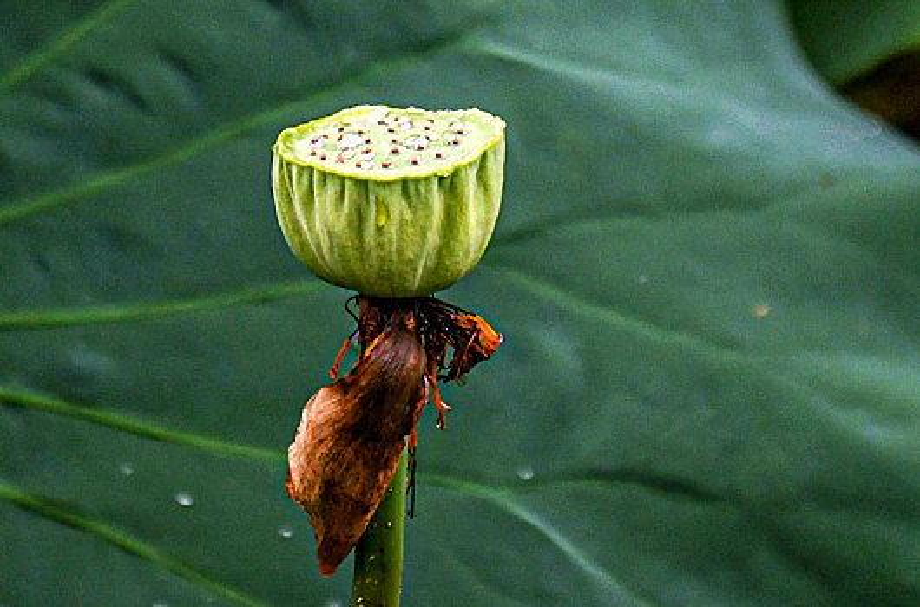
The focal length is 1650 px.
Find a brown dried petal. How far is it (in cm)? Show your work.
Position in the image: (356, 439)
Edge pixels: (322, 571), (405, 314)
Span in the image = √((405 - 322)² + (571 - 314)²) = 270 px
Real span ≈ 8.3 cm
Distance = focal length · real span / span in the image = 1650 · 8.3 / 270 = 50.7 cm
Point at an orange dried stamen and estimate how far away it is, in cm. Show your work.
Position in the image: (438, 401)
Edge pixels: (433, 373), (445, 427)
Span in the image = √((445 - 433)² + (427 - 373)²) = 55 px
Real span ≈ 1.9 cm
Distance = focal length · real span / span in the image = 1650 · 1.9 / 55 = 57.0 cm
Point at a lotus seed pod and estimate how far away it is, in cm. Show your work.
Position in the image: (391, 196)
Edge pixels: (276, 207), (500, 186)
Span in the image = √((500 - 276)² + (207 - 186)²) = 225 px
Real span ≈ 6.6 cm
Distance = focal length · real span / span in the image = 1650 · 6.6 / 225 = 48.4 cm
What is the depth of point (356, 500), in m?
0.506
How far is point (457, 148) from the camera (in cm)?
49.0
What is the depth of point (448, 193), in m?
0.480
